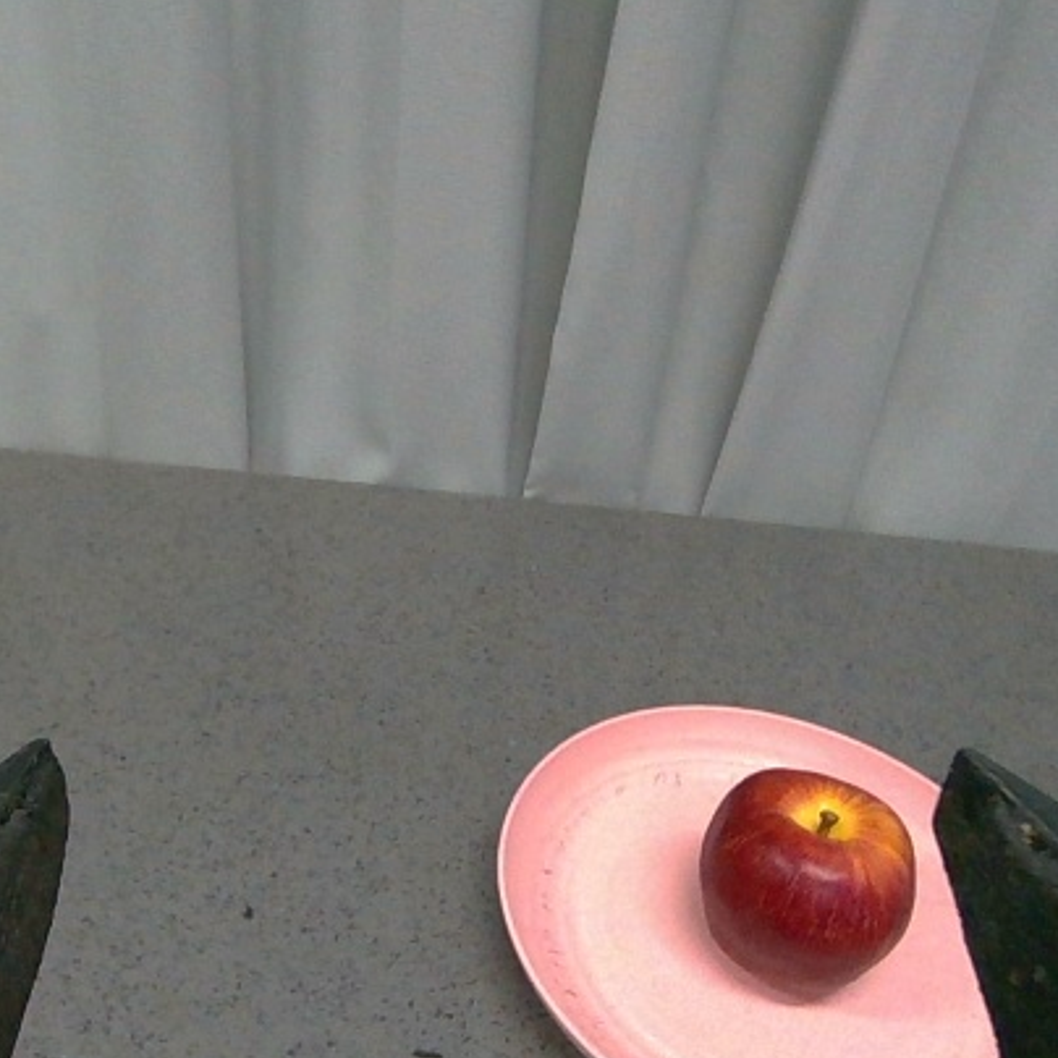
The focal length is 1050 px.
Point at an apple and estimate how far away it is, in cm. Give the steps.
Pixel: (807, 860)
Opposite edges: (757, 976), (852, 786)
Size in pixels = sqrt((852 - 757)^2 + (976 - 786)^2) = 212 px
Real size ≈ 8.1 cm
Distance from the camera = focal length * real size / size in pixels = 1050 * 8.1 / 212 = 40.1 cm
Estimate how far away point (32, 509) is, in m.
0.70
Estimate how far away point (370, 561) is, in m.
0.67
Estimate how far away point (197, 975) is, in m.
0.41
